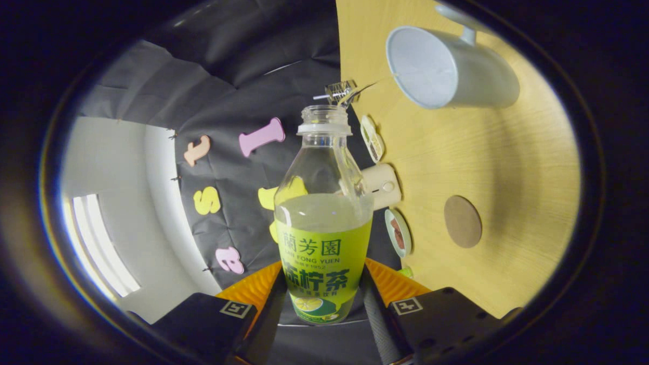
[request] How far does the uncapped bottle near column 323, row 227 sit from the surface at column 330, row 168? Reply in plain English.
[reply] The actual distance between the surface at column 330, row 168 and the uncapped bottle near column 323, row 227 is close to 35 millimetres.
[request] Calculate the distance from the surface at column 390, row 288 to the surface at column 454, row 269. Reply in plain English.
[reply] Measured point to point, the surface at column 390, row 288 and the surface at column 454, row 269 are 351 millimetres apart.
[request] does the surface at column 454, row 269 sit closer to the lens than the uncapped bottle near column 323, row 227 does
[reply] No
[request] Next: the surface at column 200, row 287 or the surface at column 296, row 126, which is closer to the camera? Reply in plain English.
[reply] Between the surface at column 296, row 126 and the surface at column 200, row 287, the nearer to the camera turns out to be the surface at column 296, row 126.
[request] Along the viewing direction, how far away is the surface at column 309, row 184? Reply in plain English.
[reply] The camera sees the surface at column 309, row 184 at a depth of 90 millimetres.
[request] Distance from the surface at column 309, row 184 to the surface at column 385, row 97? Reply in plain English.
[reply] The surface at column 385, row 97 and the surface at column 309, row 184 sit about 464 millimetres from each other.
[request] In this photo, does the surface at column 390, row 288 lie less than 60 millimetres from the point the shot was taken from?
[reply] No
